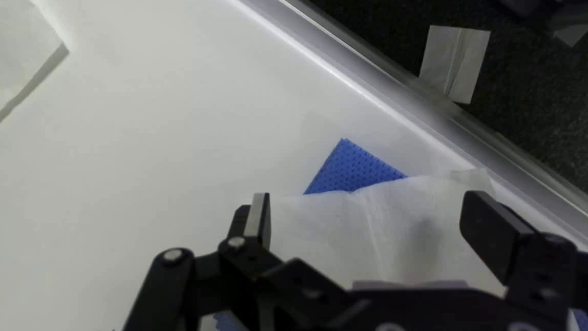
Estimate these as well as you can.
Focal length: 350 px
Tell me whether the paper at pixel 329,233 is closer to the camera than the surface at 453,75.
yes

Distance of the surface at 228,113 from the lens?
The depth is 22.1 centimeters.

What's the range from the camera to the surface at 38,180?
Roughly 28.2 centimeters from the viewpoint.

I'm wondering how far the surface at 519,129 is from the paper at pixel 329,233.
I get 101.5 centimeters.

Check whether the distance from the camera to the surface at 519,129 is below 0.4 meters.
no

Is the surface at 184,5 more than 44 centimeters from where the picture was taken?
no

